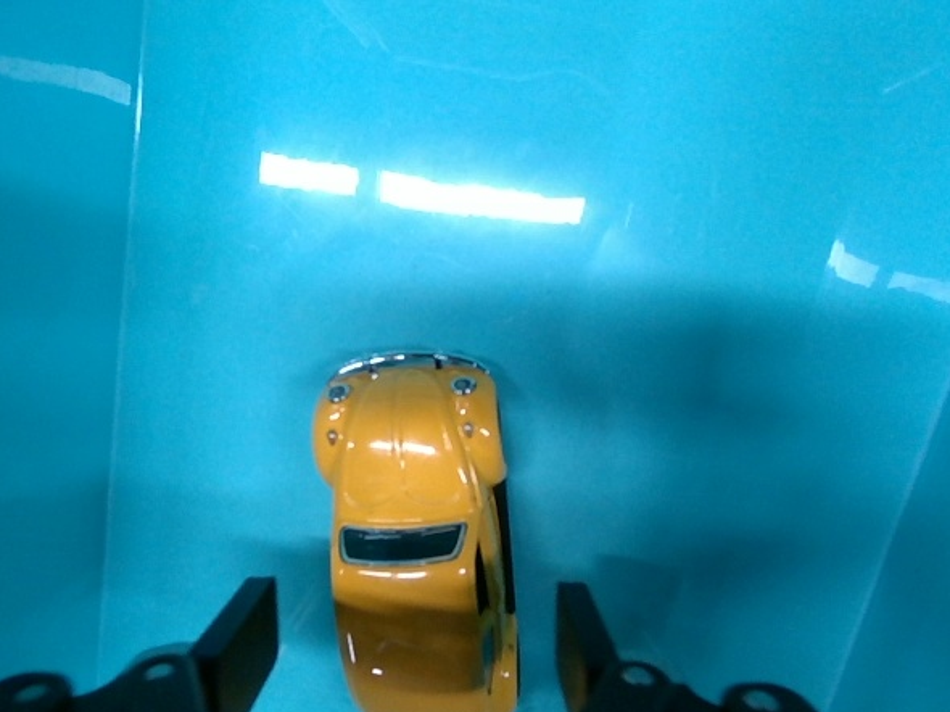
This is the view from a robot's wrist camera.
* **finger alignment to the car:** 0.0 centimeters to the left, 5.0 centimeters up
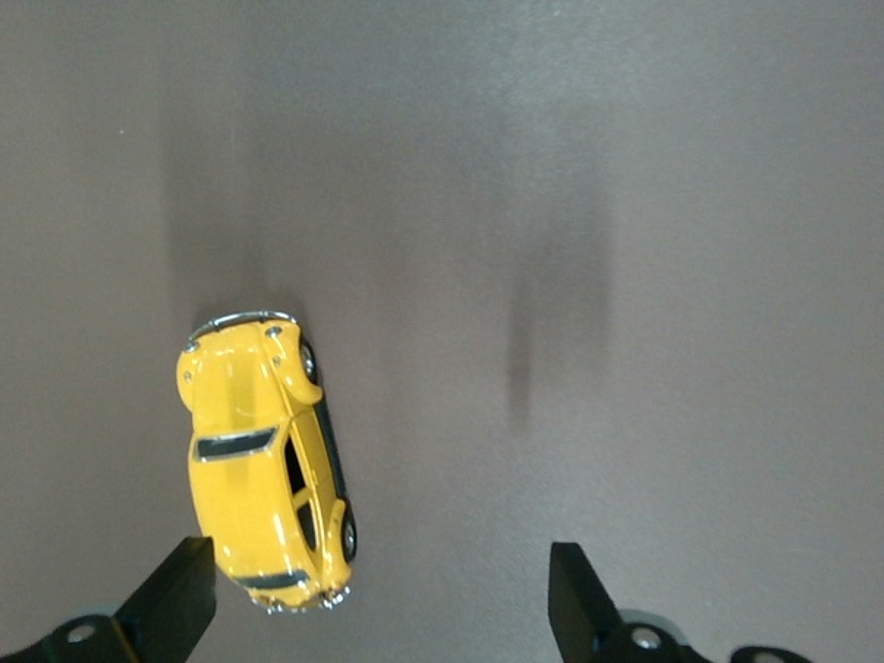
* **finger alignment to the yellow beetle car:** 3.9 centimeters to the left, 2.3 centimeters up
